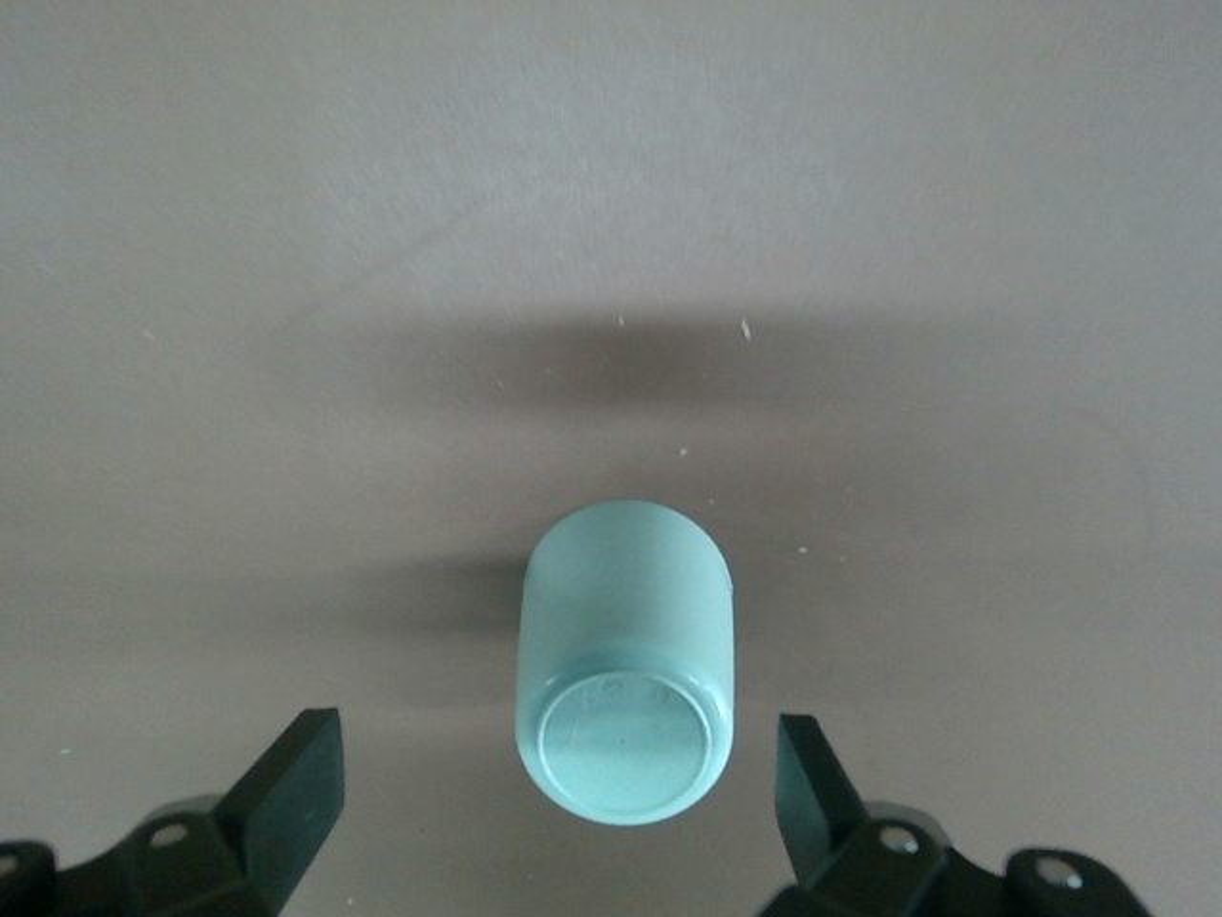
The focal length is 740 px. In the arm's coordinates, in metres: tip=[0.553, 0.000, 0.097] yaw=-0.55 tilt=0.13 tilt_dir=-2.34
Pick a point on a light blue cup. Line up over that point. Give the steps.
Light blue cup: at (625, 644)
Spot straight below the gripper: (572, 690)
Error right in the image ≈ 0.012 m
Error up in the image ≈ 0.007 m
Image right, in the arm's axes = (cos(yaw), sin(yaw)) = (cos(-0.55), sin(-0.55)) = (0.853, -0.523)
Image up, in the arm's axes = (-sin(yaw), cos(yaw)) = (0.523, 0.853)
Move = error right × image right + error up × image up = 0.012 × (0.853, -0.523) + 0.007 × (0.523, 0.853) = (0.014, 0.000) m
Goal = tip + move = (0.553, 0.000) + (0.014, 0.000) = (0.567, 0.000) m
Length of the move = √(0.014² + 0.000²) = 0.014 m
Already lined up (within 0.02 m)? 0.014 < 0.02, so yes
